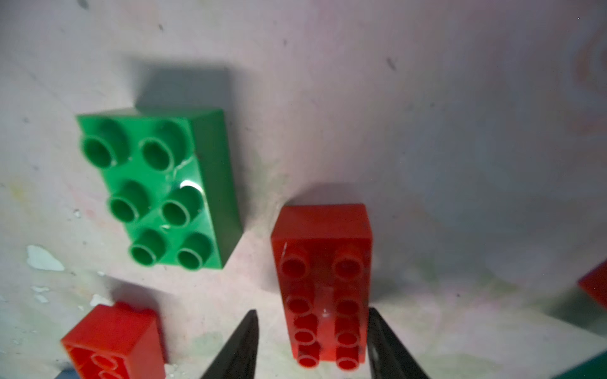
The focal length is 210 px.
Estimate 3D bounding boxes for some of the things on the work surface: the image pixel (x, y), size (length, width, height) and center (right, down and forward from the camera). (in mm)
green toy brick: [167, 175], [48, 32, 23], [-42, 0, 73] mm

